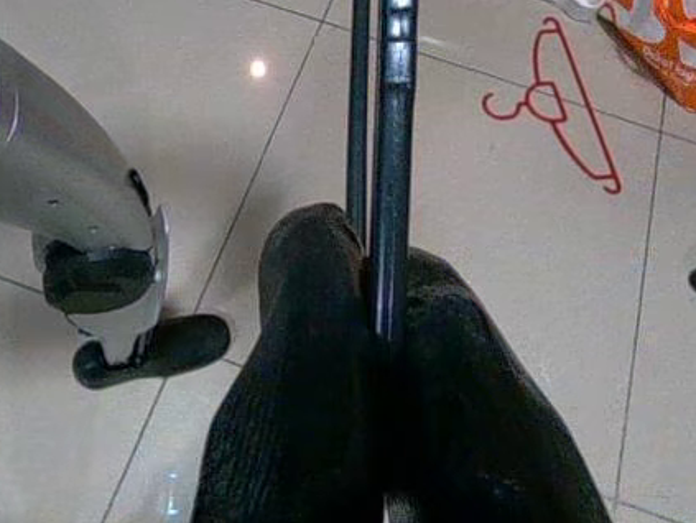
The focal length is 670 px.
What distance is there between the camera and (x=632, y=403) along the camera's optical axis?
2.909 ft

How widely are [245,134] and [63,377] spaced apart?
0.422m

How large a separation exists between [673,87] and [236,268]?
2.388 feet

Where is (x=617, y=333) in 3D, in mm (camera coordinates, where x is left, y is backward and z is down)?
(-359, -918, 94)

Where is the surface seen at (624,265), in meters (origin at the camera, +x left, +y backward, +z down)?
(-0.385, -0.953, 0.004)

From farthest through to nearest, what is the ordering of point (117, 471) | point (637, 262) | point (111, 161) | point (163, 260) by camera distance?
point (637, 262) > point (117, 471) > point (163, 260) > point (111, 161)

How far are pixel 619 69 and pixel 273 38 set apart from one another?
1.837 ft

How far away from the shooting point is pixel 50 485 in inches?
30.44

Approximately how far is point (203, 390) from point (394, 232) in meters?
0.789

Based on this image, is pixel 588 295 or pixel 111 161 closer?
pixel 111 161

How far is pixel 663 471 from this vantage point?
86.2 cm

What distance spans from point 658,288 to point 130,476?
0.736m

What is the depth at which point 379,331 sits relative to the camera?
72 millimetres

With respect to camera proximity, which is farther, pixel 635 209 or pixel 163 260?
pixel 635 209

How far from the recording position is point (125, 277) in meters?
0.517

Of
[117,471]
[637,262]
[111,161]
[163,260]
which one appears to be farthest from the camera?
[637,262]

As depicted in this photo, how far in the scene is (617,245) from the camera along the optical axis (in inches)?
37.89

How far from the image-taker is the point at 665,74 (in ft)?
3.370

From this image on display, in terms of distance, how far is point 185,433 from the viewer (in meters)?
0.805

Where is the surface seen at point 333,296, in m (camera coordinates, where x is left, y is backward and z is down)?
(0.002, -0.072, 0.004)

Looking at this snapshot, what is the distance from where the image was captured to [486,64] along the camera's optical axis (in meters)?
1.056

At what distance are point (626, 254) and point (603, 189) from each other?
10.1 centimetres

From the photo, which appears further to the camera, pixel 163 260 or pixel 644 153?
pixel 644 153
